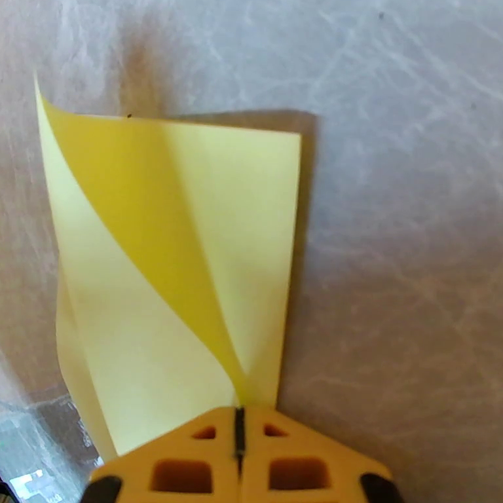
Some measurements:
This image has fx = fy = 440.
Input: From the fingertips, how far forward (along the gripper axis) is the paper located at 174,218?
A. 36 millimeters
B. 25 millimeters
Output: B. 25 millimeters
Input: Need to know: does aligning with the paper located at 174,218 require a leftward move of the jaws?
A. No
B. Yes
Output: B. Yes
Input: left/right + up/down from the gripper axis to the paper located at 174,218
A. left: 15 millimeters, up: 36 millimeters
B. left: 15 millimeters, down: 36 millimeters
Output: A. left: 15 millimeters, up: 36 millimeters
